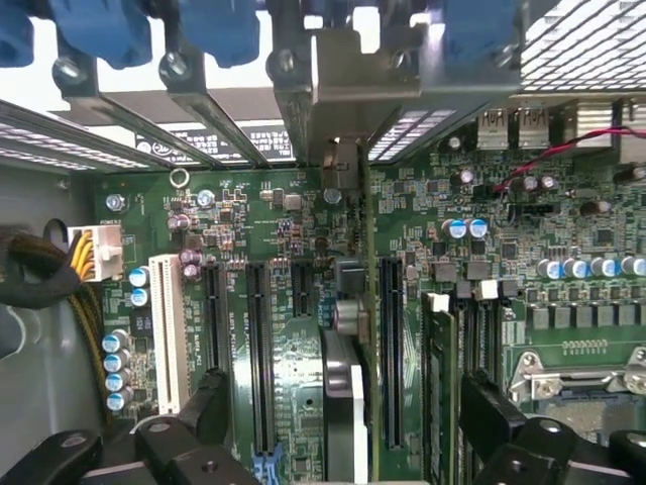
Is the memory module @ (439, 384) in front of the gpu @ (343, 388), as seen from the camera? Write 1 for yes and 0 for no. 0
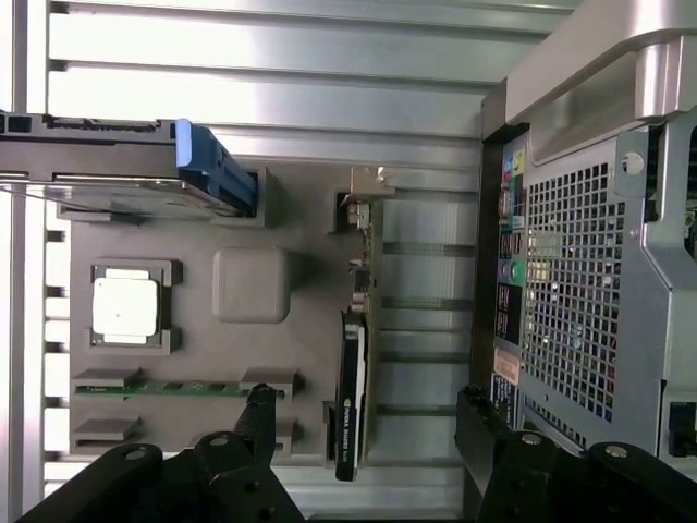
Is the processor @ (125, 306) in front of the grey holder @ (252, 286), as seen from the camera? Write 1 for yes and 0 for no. 0
